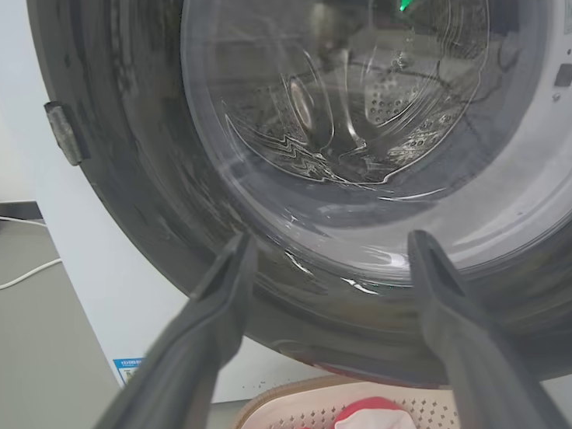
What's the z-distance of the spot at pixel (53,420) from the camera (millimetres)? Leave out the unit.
598
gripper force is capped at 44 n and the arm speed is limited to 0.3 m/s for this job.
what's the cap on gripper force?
the gripper force is capped at 44 n.
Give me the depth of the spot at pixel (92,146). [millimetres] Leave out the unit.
315
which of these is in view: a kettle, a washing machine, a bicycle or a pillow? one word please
washer
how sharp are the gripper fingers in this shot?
blurry and out of focus
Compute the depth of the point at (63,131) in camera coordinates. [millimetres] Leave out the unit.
308
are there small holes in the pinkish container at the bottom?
yes, it has lots of small holes in it.
